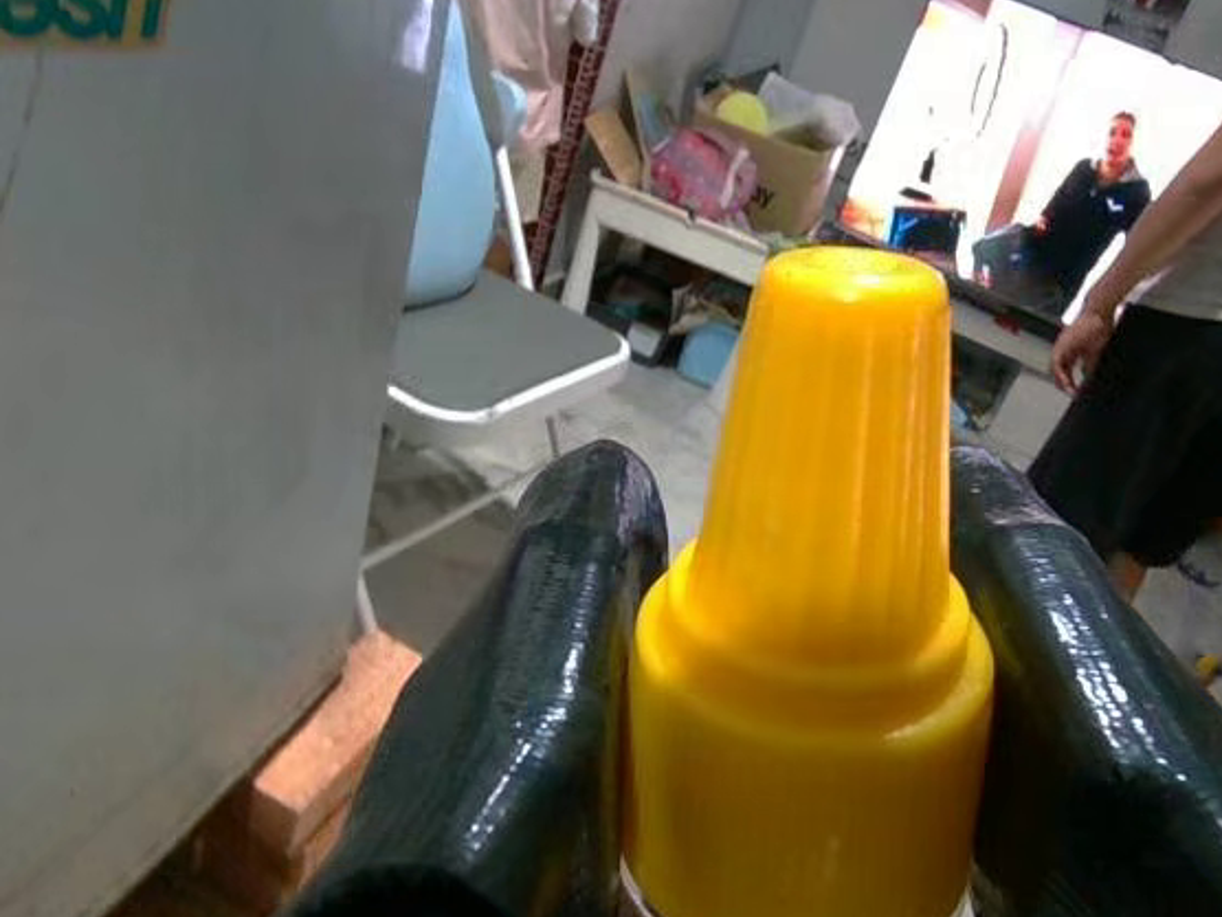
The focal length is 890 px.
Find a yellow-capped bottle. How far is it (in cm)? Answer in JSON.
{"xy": [809, 625], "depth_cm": 6.1}
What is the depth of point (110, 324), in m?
0.404
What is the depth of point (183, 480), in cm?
49.4
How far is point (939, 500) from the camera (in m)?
0.065
